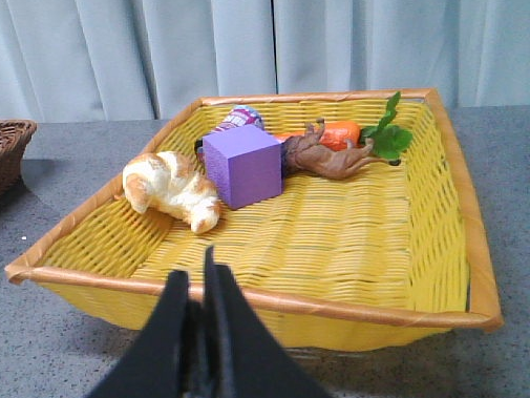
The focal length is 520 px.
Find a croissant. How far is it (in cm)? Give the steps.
Pixel: (163, 181)
Opposite edges: (124, 170), (221, 205)
Size in the image = sqrt((221 - 124)^2 + (205 - 170)^2) = 103 px
Real size ≈ 9.6 cm
Distance = focal length * real size / size in the image = 520 * 9.6 / 103 = 48.5 cm
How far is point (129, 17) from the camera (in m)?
0.76
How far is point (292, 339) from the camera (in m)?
0.32
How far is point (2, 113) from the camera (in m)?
0.90
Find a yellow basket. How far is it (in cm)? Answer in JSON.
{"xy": [367, 262], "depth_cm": 40.7}
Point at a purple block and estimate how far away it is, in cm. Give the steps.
Pixel: (241, 154)
Opposite edges: (236, 128), (254, 202)
Size in the image = sqrt((254 - 236)^2 + (202 - 128)^2) = 76 px
Real size ≈ 7.8 cm
Distance = focal length * real size / size in the image = 520 * 7.8 / 76 = 53.4 cm
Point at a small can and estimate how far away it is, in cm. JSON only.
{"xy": [241, 116], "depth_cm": 58.4}
